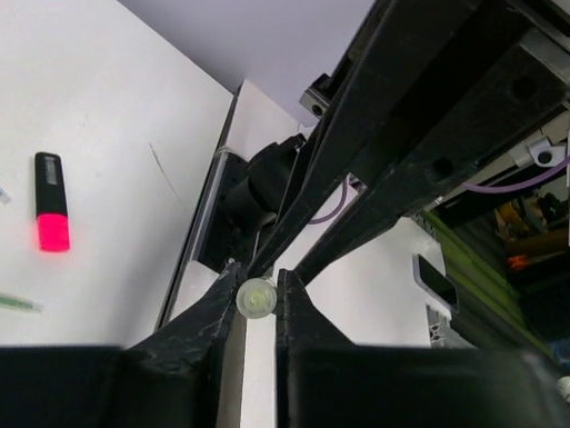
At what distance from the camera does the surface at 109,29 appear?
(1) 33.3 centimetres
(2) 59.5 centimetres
2
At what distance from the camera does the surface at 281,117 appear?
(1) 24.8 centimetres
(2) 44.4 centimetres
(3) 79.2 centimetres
3
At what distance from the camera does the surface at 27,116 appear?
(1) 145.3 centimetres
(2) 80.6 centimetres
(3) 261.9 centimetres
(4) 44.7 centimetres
4
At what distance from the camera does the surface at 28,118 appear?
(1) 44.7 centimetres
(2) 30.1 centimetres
1
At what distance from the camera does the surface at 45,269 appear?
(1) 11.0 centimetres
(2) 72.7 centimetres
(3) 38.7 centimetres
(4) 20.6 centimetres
3
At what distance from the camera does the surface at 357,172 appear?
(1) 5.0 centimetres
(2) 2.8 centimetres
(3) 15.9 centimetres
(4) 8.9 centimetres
3
